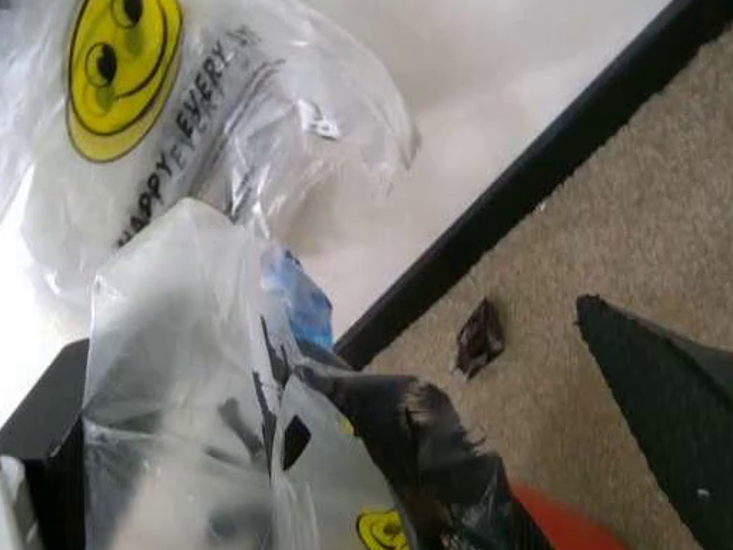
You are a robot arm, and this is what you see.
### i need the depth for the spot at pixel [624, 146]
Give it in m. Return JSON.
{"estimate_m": 0.430}

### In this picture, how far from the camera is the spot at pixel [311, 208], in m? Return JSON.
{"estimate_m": 0.441}

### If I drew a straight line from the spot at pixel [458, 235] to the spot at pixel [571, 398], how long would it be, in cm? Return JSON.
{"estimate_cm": 16.3}

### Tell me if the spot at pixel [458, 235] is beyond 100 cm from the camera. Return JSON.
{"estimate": false}

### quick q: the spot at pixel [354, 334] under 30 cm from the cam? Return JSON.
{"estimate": false}

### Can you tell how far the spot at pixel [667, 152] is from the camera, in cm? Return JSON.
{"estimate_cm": 40.2}

